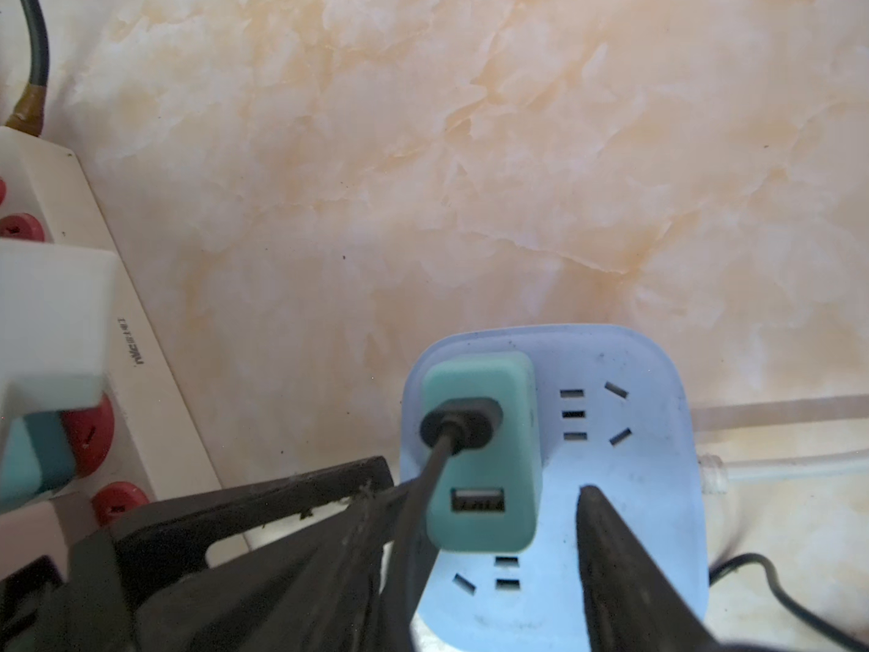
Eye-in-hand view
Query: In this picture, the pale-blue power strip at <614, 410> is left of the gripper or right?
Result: My answer: right.
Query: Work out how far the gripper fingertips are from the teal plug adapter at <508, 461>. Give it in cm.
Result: roughly 1.3 centimetres
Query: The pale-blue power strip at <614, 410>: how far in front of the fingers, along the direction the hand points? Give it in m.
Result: 0.041 metres or so.
